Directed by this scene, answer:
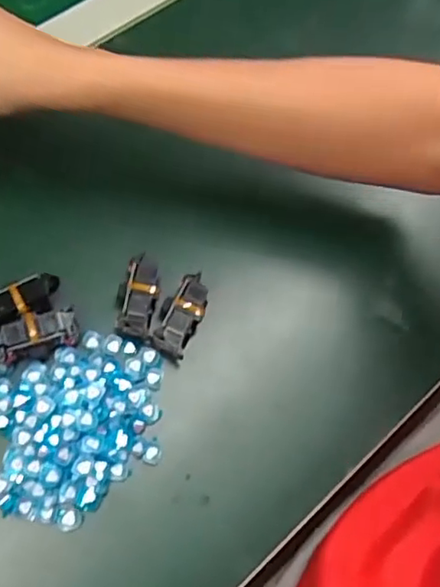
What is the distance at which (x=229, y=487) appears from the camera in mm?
624

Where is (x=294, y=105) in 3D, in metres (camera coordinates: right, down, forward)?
(0.039, -0.106, 0.345)

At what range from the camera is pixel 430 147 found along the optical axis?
34.7 cm

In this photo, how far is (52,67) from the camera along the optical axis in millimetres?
321

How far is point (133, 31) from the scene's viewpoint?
1.543 feet

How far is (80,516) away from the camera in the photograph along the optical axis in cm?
31.3

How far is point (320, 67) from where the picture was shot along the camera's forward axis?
346mm

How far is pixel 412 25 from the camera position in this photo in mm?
537

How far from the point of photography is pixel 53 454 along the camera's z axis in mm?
318

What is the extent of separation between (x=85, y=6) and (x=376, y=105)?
0.263 metres

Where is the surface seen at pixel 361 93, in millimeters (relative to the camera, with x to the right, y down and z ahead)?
(75, -109, 340)

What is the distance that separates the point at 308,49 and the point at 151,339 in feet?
1.051

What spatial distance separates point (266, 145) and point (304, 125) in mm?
25

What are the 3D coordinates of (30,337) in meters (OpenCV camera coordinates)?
(-0.113, 0.026, 0.334)

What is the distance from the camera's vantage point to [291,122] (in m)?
0.350
